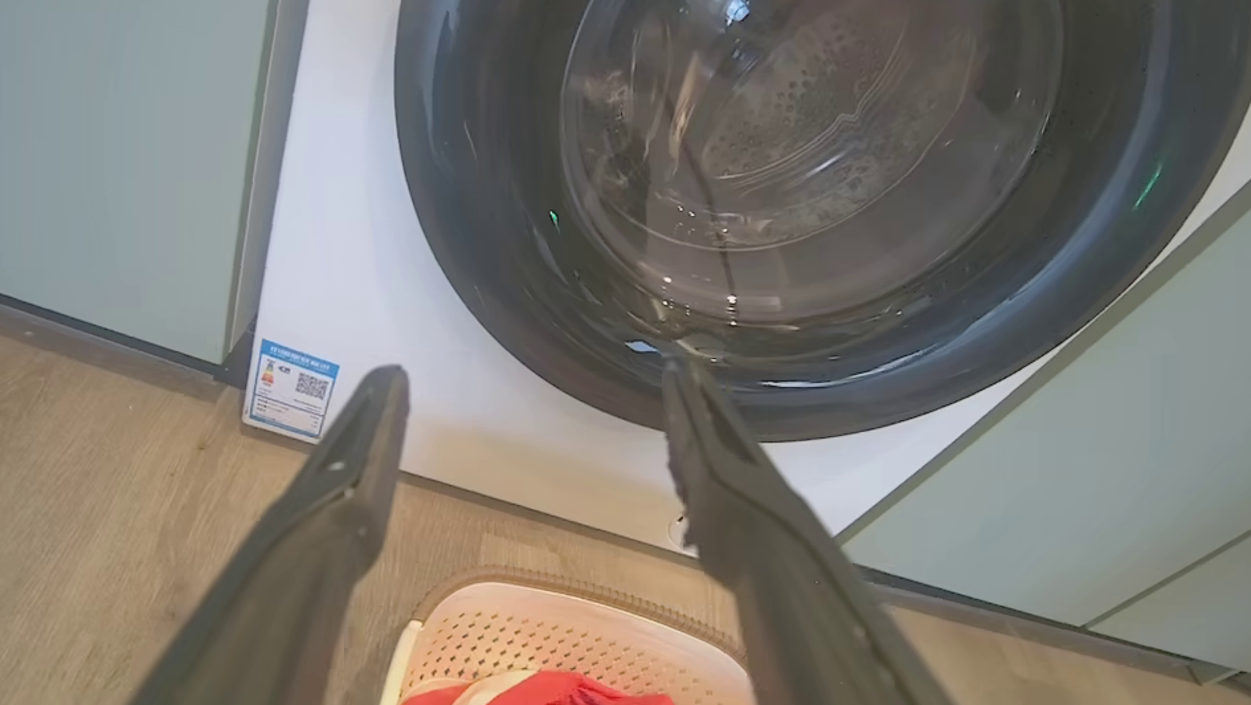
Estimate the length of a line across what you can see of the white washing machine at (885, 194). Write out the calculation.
Real size ≈ 65.9 cm
Edges: (277, 194), (1233, 194)
Size in the image = 1233 - 277 = 956 px
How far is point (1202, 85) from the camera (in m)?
0.335
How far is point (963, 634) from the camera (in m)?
0.836
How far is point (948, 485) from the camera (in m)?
0.631
